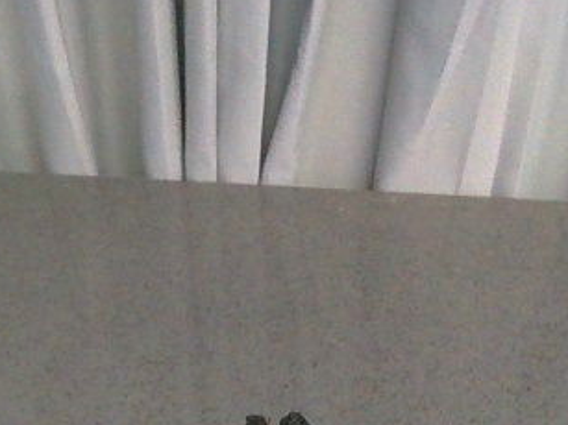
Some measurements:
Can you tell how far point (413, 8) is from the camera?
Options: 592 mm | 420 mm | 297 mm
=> 592 mm
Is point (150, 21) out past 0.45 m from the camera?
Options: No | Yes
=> Yes
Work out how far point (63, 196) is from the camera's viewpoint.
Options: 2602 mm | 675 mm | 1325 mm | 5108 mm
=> 675 mm
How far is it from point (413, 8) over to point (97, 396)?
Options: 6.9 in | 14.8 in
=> 14.8 in
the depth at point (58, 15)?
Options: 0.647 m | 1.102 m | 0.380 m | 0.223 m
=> 0.647 m
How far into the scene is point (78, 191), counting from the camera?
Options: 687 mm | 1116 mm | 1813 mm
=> 687 mm
